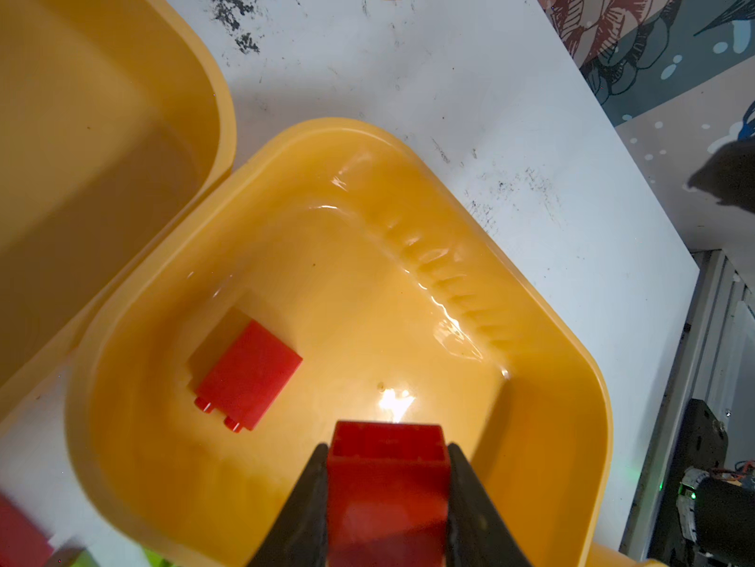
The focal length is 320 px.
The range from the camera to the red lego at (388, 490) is 0.079 meters.
